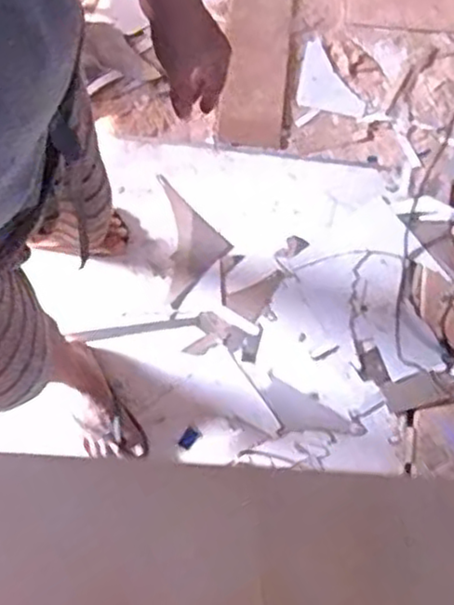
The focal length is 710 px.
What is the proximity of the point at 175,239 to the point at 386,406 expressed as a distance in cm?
51.9

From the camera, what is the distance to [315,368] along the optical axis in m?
1.386

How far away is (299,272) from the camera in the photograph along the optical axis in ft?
4.627

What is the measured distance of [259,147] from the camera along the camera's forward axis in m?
1.459

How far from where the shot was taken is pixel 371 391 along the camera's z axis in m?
1.382

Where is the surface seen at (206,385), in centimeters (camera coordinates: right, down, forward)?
(-3.8, 15.5, 136.3)

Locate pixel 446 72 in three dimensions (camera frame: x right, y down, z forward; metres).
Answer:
(0.461, -0.483, 1.470)

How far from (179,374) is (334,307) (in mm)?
329

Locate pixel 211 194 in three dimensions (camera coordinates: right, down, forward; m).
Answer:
(-0.032, -0.219, 1.432)

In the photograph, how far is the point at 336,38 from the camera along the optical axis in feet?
4.915

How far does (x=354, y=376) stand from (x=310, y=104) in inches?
22.57

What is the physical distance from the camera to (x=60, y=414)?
128.8cm

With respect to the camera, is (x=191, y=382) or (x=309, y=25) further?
(x=309, y=25)

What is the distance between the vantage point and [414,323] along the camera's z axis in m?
1.385

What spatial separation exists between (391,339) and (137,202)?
0.566m

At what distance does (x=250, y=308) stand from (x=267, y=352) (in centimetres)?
9.2

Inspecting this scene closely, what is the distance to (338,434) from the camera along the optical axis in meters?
1.367

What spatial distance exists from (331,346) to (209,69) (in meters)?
0.810

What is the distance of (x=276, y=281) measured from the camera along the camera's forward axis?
1.408 m

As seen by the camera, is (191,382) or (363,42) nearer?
(191,382)
